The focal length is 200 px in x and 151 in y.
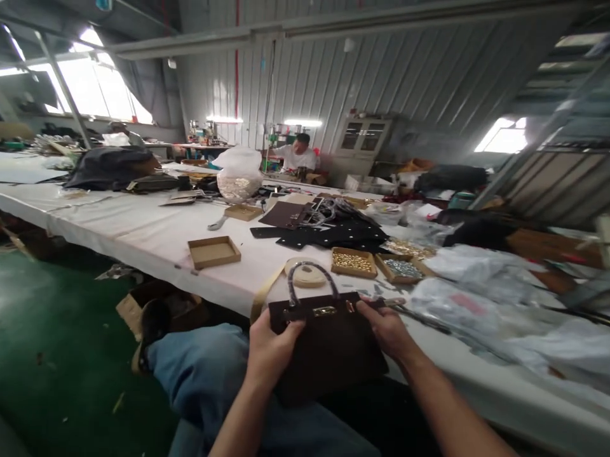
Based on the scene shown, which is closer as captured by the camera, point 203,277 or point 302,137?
point 203,277

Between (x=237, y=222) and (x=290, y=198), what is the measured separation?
36.2cm

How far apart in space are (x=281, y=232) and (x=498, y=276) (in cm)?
71.1

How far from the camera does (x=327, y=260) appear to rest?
2.308 feet

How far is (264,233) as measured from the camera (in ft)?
2.773

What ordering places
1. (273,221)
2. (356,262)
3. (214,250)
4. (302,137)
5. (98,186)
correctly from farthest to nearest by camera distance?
1. (302,137)
2. (98,186)
3. (273,221)
4. (356,262)
5. (214,250)

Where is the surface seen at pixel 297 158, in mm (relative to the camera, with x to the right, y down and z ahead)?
(-100, -1049, 2256)

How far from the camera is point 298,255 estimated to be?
710 mm

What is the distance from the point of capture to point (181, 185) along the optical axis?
4.012 ft

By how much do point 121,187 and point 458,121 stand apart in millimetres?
5093

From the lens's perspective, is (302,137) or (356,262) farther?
(302,137)

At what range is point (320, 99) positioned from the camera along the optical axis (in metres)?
3.833

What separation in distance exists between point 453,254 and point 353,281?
383 mm

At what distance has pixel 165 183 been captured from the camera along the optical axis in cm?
115.1

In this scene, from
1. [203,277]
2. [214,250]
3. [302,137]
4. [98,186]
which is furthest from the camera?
[302,137]

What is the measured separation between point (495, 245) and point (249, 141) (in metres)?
5.287

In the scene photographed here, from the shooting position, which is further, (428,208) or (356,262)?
(428,208)

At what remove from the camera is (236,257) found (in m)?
0.629

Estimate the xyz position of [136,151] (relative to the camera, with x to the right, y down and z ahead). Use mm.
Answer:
(-1175, -713, 1162)

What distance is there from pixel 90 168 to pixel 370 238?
179.7 cm

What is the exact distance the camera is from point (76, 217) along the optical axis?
0.736 metres

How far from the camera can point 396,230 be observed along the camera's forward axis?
1089 millimetres

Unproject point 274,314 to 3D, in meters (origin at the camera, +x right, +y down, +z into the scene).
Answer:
(-0.063, 0.226, 0.388)
